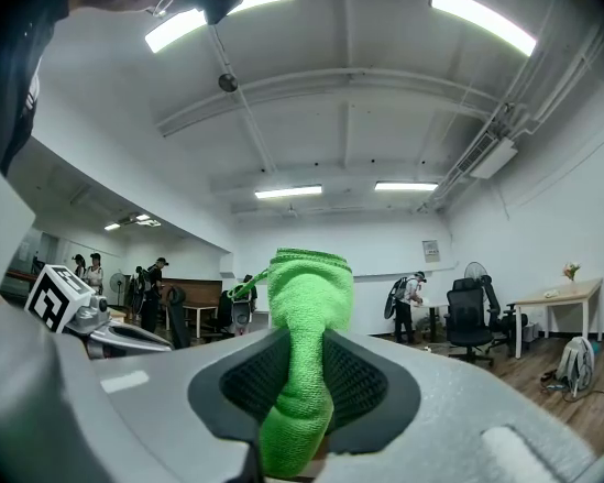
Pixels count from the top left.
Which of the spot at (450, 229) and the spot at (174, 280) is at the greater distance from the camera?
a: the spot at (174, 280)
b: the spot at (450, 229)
a
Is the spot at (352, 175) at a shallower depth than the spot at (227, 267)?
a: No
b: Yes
b
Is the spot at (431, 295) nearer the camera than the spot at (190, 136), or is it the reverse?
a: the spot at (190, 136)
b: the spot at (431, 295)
a
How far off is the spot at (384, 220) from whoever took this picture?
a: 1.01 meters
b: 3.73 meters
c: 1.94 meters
b
